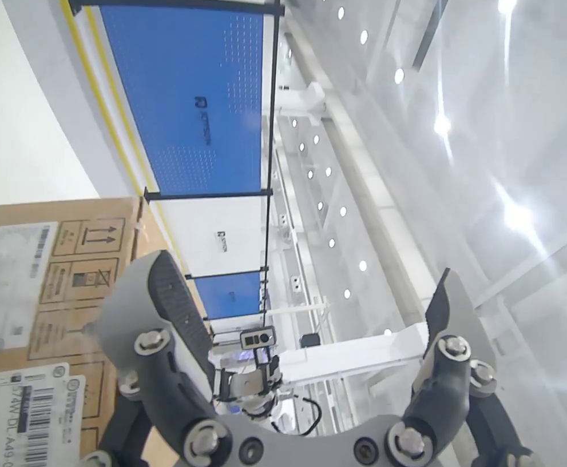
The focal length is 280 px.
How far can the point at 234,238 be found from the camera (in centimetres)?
325.7

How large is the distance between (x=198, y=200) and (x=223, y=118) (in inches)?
34.80

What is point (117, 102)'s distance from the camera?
6.772 ft

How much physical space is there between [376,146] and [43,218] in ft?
34.28

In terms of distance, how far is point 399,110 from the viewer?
358.78 inches

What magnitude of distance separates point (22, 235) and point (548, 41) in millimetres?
7711

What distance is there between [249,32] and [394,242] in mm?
7371

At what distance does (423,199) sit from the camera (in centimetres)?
827.1

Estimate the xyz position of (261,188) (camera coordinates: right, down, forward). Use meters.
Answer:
(-0.202, -0.436, 2.739)

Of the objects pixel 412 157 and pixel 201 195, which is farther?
pixel 412 157

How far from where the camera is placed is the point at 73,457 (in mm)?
151

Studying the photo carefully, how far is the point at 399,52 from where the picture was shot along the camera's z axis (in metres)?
8.71

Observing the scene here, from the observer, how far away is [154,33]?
1.78 meters

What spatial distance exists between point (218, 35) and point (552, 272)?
6825 mm

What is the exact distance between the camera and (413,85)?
8.48m

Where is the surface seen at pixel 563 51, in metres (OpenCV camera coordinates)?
(5.068, -3.408, 4.303)

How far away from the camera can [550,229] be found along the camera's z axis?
483.5 centimetres

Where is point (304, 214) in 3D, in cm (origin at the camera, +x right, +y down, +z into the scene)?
(93.6, -82.0, 1177.1)

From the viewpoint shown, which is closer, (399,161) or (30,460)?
(30,460)

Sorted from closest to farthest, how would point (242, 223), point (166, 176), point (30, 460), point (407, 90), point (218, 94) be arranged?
point (30, 460) < point (218, 94) < point (166, 176) < point (242, 223) < point (407, 90)

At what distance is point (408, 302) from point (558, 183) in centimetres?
461.0

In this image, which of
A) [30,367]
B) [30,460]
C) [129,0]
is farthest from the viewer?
[129,0]

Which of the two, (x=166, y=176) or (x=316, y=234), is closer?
(x=166, y=176)
